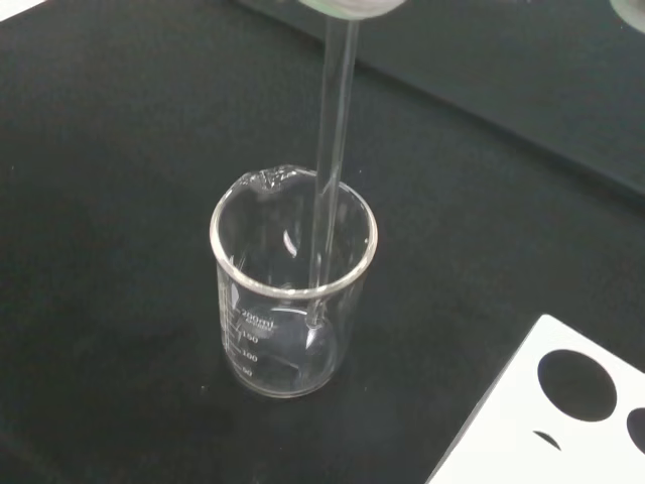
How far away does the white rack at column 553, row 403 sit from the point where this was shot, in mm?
231mm
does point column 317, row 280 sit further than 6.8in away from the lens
yes
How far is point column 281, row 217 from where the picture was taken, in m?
0.278m
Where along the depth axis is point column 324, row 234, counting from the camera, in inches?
10.9in
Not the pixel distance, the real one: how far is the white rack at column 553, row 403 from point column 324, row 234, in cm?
11.6cm
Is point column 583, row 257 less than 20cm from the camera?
no
